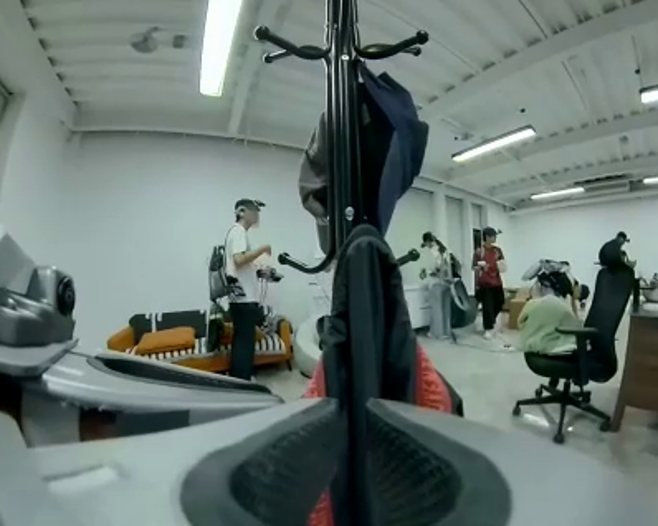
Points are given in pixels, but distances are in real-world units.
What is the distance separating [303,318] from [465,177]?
3.699 meters

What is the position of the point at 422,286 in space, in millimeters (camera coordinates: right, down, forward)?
(1386, 352, 3521)

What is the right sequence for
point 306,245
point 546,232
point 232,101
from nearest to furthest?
point 232,101, point 306,245, point 546,232

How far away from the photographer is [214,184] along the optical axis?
9.402ft

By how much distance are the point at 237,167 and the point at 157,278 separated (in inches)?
63.97

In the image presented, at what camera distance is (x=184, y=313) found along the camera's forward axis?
264.5 cm

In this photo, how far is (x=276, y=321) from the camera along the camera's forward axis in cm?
257.5

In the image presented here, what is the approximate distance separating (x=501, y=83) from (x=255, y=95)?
8.015 ft

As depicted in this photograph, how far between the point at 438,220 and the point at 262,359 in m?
3.760

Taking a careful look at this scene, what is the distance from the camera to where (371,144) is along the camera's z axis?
0.316 meters

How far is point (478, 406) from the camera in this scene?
59.93 inches

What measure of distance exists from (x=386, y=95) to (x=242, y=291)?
1921 millimetres

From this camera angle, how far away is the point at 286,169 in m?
3.251

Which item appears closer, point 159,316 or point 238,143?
point 159,316

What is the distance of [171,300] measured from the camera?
8.611 ft

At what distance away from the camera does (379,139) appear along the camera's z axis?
1.000ft

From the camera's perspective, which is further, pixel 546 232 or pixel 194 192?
pixel 546 232

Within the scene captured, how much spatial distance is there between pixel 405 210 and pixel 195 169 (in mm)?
3253

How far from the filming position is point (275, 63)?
1945 mm

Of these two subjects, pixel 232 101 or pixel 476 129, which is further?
pixel 476 129

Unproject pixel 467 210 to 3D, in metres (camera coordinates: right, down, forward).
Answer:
(2.704, -1.059, 4.445)

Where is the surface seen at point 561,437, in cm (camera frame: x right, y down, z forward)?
(133.6, 101.2, 89.3)

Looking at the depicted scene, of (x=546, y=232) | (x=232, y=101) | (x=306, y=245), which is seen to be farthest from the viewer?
(x=546, y=232)
